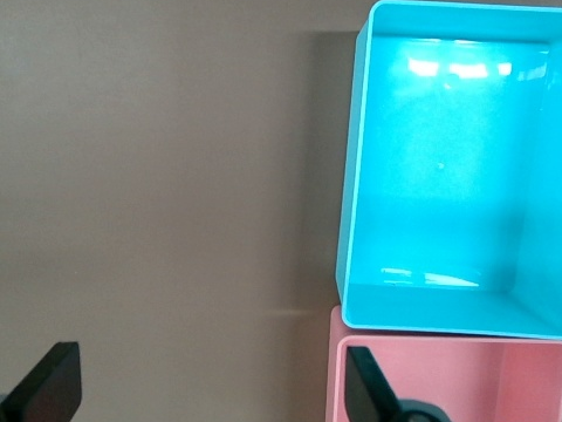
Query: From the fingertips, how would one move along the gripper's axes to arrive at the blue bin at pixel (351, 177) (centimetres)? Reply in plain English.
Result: About 12.1 centimetres to the right, 3.8 centimetres up and 30.4 centimetres forward.
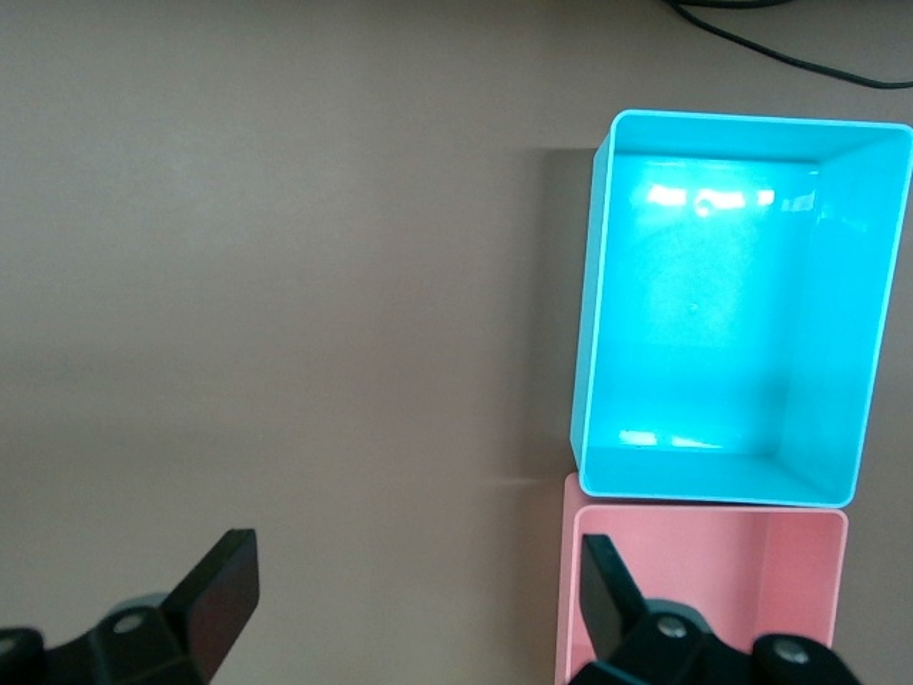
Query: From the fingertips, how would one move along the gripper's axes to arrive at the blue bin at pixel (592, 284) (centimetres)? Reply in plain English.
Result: About 12.8 centimetres to the right, 7.5 centimetres up and 32.0 centimetres forward.
